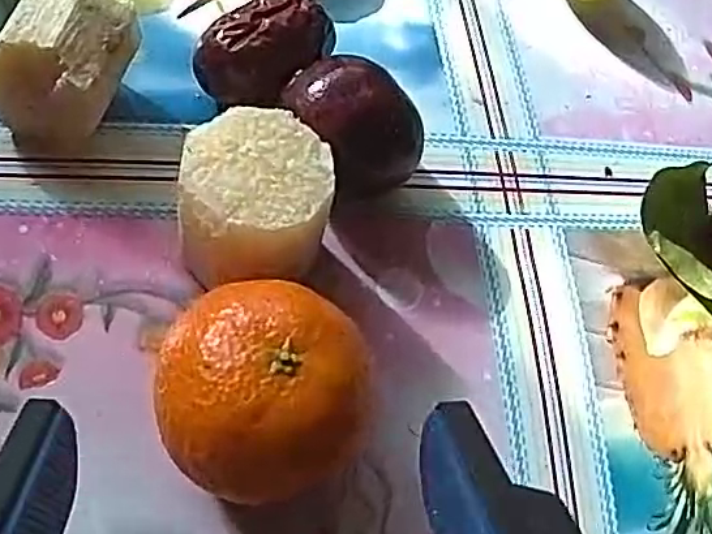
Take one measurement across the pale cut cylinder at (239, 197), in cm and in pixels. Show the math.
Physical size ≈ 2.6 cm
Edges: (178, 197), (333, 197)
Size in the image = 333 - 178 = 155 px
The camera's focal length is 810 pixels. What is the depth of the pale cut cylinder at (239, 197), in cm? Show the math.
Depth = focal length * physical size / size in the image = 810 * 2.6 / 155 = 13.6 cm
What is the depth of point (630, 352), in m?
0.161
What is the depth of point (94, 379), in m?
0.143
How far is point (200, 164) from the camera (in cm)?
13.7
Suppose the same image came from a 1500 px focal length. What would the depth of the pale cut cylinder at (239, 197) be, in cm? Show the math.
Depth = focal length * physical size / size in the image = 1500 * 2.6 / 155 = 25.2 cm
